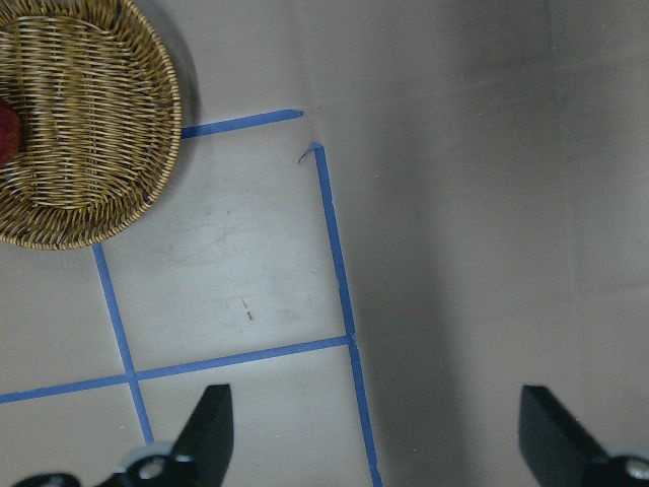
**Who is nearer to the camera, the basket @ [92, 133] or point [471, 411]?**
the basket @ [92, 133]

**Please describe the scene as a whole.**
A grey surface is marked with strips of blue tape that form a partial grid on the left side, while the right side is largely bare. A round woven basket with a red object inside sits at the upper left, cut off by the edge of the frame. Two dark gripper fingers enter the view from the bottom.

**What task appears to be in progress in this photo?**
A gripper appears to be positioned for handling objects around a woven basket on a taped surface.

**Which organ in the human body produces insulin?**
The pancreas

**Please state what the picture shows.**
The picture shows a woven basket holding a partly visible red object on a grey surface marked with blue tape, with dark gripper fingers at the lower edge.

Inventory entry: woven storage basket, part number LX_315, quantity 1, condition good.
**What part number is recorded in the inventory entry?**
LX_315

